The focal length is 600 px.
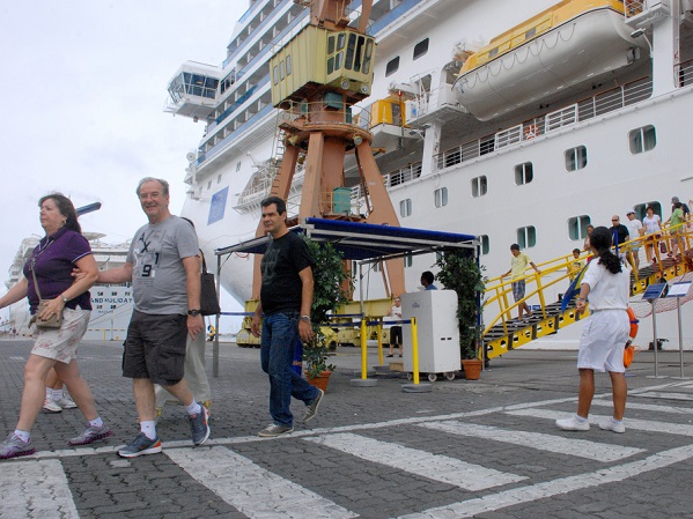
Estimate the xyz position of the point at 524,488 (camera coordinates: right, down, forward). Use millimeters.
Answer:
(933, 1200, 3105)

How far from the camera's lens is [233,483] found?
3.28m

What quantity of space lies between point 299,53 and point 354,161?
8956 mm

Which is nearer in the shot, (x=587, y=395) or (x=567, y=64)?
(x=587, y=395)

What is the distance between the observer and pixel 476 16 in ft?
70.1

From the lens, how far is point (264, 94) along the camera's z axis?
37073mm

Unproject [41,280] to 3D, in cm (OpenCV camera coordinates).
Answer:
(-216, 15, 424)

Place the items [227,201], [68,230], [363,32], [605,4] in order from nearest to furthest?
[68,230], [605,4], [363,32], [227,201]

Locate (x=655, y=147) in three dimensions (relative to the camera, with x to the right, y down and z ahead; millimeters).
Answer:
(7506, -2728, 14360)

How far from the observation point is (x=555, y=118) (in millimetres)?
17386

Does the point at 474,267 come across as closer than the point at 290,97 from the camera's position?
Yes

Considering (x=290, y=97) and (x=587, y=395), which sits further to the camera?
(x=290, y=97)

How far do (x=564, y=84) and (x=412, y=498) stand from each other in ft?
55.1

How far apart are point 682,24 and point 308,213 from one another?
11.6m

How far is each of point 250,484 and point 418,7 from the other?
22.5m

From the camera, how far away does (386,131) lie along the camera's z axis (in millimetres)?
23605

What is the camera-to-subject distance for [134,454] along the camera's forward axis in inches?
155

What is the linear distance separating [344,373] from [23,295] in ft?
22.1

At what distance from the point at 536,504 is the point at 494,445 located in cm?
134

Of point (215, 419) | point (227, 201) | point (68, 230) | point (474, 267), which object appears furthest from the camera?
point (227, 201)

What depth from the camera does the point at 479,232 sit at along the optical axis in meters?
19.1

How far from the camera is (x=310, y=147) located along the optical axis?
63.9 feet

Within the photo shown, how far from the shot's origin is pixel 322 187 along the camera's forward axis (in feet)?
66.0
